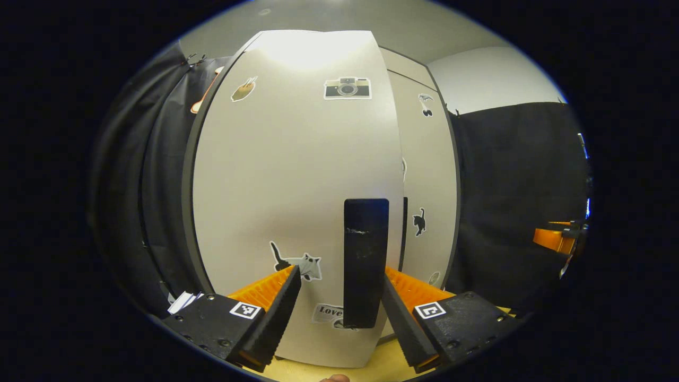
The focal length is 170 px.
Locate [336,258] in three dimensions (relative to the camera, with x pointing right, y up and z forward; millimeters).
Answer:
(-2, -64, 142)

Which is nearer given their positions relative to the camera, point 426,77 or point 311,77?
point 311,77

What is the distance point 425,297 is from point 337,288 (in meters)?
0.090

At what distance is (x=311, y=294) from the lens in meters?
0.143

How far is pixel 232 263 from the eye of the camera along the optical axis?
0.476 ft

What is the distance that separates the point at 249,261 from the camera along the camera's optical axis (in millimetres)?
145

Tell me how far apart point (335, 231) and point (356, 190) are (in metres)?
0.043

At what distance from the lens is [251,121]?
0.480 ft

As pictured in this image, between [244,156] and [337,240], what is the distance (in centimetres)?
12.6

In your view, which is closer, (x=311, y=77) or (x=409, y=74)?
(x=311, y=77)

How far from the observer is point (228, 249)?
0.477 ft

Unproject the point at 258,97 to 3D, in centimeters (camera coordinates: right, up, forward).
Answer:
(-9.1, 12.4, 14.7)

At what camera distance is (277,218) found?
144mm

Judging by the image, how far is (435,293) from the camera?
0.261 ft

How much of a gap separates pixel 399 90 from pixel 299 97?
0.283m

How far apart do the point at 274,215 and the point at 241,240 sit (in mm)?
51

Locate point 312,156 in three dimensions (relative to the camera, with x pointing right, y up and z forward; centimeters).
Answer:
(-2.2, 3.7, 14.3)

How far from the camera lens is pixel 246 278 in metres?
0.145

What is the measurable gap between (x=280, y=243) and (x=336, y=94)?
0.174 meters

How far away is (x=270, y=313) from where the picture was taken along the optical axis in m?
0.064
